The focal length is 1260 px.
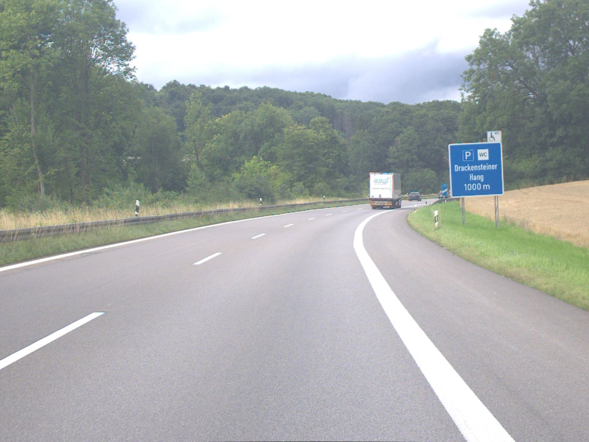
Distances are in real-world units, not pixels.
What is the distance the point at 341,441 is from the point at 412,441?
0.46 m

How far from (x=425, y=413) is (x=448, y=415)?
204 mm

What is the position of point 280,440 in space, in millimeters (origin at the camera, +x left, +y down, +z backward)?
(88, 1383, -8009)

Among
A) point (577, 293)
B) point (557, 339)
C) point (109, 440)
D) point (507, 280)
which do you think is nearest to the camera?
point (109, 440)

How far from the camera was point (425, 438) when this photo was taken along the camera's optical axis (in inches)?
320

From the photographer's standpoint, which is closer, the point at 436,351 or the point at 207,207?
the point at 436,351

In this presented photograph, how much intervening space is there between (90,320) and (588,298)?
302 inches

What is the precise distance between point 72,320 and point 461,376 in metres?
6.34

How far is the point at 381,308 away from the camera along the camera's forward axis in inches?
699

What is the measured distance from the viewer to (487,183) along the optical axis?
7123 cm

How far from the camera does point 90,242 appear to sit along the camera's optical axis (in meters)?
36.7

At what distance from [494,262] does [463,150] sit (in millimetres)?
42599

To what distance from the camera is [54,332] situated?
14.4 m

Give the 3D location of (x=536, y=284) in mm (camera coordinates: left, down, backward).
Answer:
(-4273, 1120, -22260)

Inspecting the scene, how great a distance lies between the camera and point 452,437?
27.1ft

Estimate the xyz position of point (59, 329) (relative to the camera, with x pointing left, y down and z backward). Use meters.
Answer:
(2.71, 1.24, -14.57)

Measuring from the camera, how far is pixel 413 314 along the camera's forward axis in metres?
16.8

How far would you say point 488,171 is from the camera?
71188 millimetres

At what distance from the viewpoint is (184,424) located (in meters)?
8.61

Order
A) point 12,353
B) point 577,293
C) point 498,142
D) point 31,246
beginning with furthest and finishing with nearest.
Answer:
point 498,142, point 31,246, point 577,293, point 12,353

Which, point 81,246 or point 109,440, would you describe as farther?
point 81,246

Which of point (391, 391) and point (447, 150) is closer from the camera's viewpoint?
point (391, 391)

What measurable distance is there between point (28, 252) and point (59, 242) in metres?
3.73
